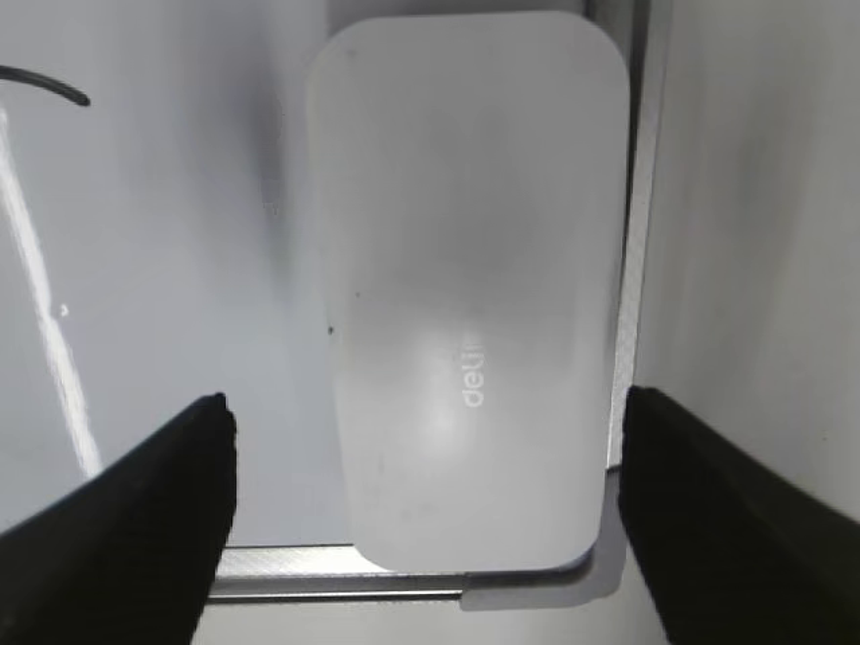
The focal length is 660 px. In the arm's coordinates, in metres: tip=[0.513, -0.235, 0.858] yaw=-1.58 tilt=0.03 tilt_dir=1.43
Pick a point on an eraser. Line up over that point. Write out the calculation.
Eraser: pixel (470, 282)
Where the gripper would land: (427, 375)
Gap right in the image ≈ 0.009 m
Gap up in the image ≈ 0.021 m
Image right, in the arm's axes = (cos(yaw), sin(yaw)) = (cos(-1.58), sin(-1.58)) = (-0.009, -1.000)
Image up, in the arm's axes = (-sin(yaw), cos(yaw)) = (1.000, -0.009)
Move = gap right × image right + gap up × image up = 0.009 × (-0.009, -1.000) + 0.021 × (1.000, -0.009) = (0.021, -0.009) m
Target = tip + move = (0.513, -0.235) + (0.021, -0.009) = (0.534, -0.244) m
Distance to move = √(0.021² + (-0.009)²) = 0.023 m
Lined up before moving (within 0.02 m)? 0.023 ≥ 0.02, so no
